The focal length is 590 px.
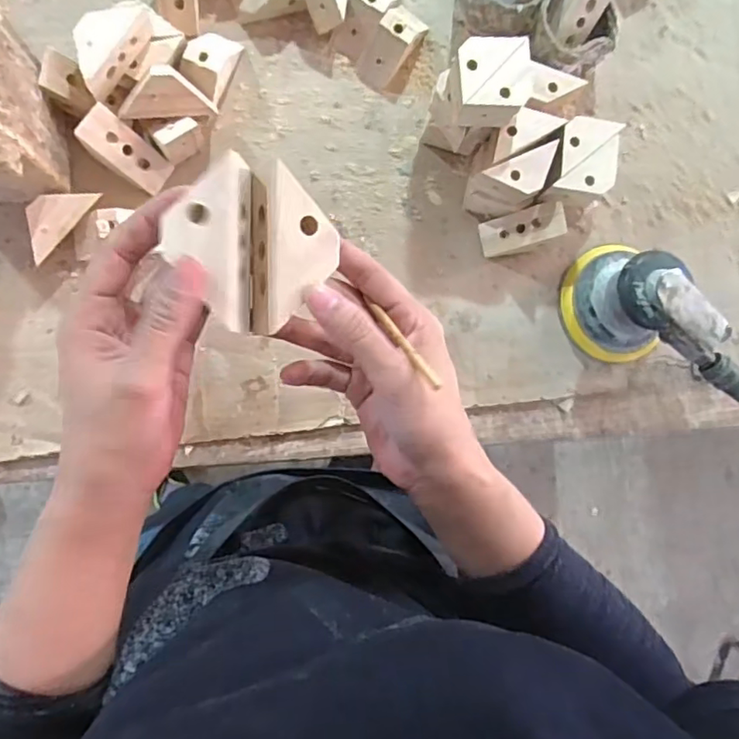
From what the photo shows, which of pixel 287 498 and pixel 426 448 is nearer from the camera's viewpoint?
pixel 426 448

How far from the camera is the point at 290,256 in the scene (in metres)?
0.283

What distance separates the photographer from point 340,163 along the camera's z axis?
58.4 centimetres

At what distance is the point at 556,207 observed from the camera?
54.5 centimetres

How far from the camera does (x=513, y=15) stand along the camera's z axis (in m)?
0.580

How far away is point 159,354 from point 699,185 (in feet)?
1.982

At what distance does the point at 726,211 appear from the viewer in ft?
2.052

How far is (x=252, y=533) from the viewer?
0.403 m

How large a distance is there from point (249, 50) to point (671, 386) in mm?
549

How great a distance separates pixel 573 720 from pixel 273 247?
22.6 centimetres

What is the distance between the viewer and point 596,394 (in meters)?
0.599

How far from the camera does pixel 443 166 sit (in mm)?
592

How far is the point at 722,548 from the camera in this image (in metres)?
1.533

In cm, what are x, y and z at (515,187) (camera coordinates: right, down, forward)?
(13.1, -16.3, 52.5)

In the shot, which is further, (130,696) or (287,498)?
(287,498)

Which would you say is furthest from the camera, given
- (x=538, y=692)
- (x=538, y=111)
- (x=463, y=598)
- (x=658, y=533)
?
(x=658, y=533)

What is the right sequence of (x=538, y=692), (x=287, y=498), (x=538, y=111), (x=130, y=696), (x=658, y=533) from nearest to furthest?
(x=538, y=692)
(x=130, y=696)
(x=287, y=498)
(x=538, y=111)
(x=658, y=533)

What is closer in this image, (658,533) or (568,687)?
(568,687)

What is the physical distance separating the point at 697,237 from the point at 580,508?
0.979 m

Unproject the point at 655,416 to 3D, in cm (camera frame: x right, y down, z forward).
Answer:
(29.7, 4.9, 60.7)

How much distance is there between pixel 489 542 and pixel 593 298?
1.096ft

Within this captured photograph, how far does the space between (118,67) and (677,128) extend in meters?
0.566

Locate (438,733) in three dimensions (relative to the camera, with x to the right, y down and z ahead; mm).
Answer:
(23, 122, 196)
